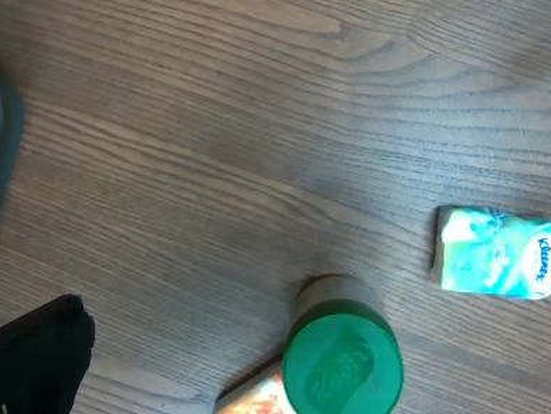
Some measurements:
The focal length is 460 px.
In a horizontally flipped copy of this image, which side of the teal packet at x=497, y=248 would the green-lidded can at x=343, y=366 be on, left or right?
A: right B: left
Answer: A
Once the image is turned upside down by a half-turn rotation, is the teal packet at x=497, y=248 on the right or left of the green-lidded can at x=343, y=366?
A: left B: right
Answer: A
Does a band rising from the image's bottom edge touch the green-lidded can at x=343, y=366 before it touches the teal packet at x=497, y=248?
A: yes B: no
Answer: A
